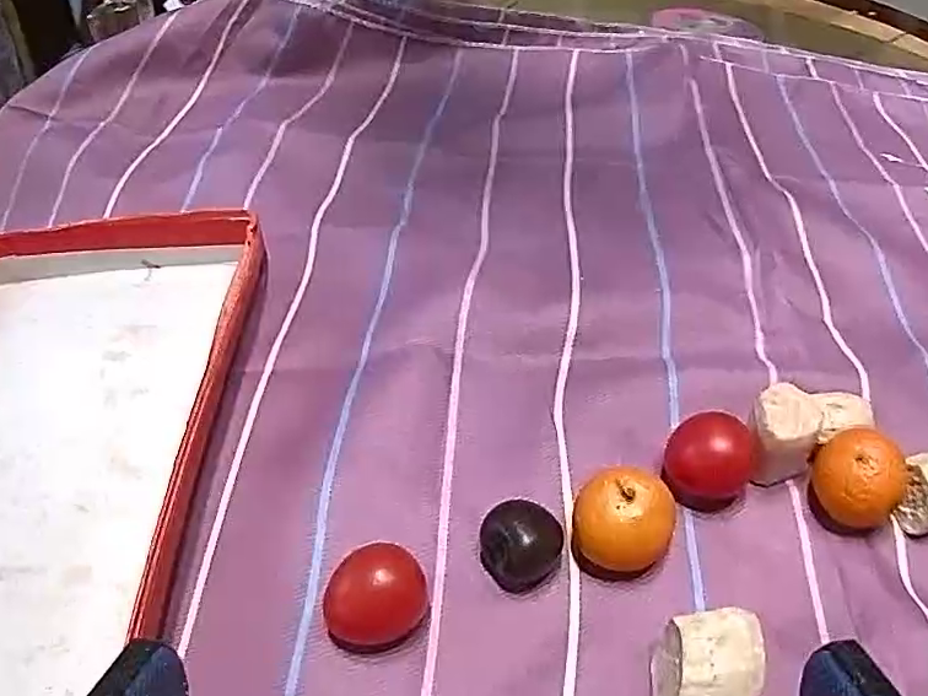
Input: To set a block down between the red tomato at (372, 602) and the dark round fruit at (522, 541) in the image, which side of the dark round fruit at (522, 541) should it go on, right or left?
Output: Left
Input: If the arm adds an item to the left end of the row formed by the red tomato at (372, 602) and the dark round fruit at (522, 541), which one does it go next to, the red tomato at (372, 602) or the dark round fruit at (522, 541)?
Output: The red tomato
